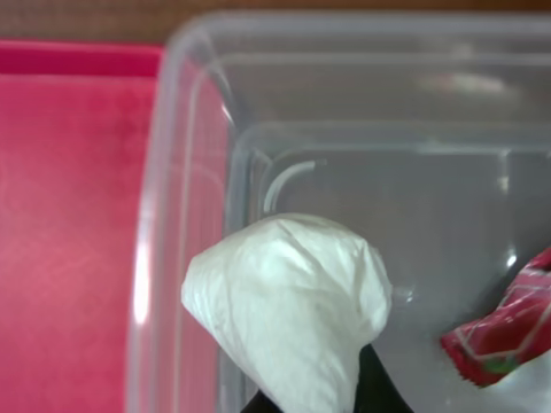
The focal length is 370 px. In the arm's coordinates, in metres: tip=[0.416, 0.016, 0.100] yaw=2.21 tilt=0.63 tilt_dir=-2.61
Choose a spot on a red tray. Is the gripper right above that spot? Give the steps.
Red tray: at (60, 96)
Spot straight below the gripper: (313, 309)
Error right in the picture ≈ -0.148 m
Error up in the picture ≈ 0.118 m
Picture right, in the arm's axes = (cos(yaw), sin(yaw)) = (cos(2.21), sin(2.21)) = (-0.597, 0.803)
Picture up, in the arm's axes = (-sin(yaw), cos(yaw)) = (-0.803, -0.597)
Move = error right · picture right + error up · picture up = -0.148 · (-0.597, 0.803) + 0.118 · (-0.803, -0.597) = (-0.006, -0.189) m
Goal = tip + move = (0.416, 0.016) + (-0.006, -0.189) = (0.410, -0.173) m
Distance to move = √((-0.006)² + (-0.189)²) = 0.189 m
Lined up (within 0.02 m)? 0.189 ≥ 0.02, so no
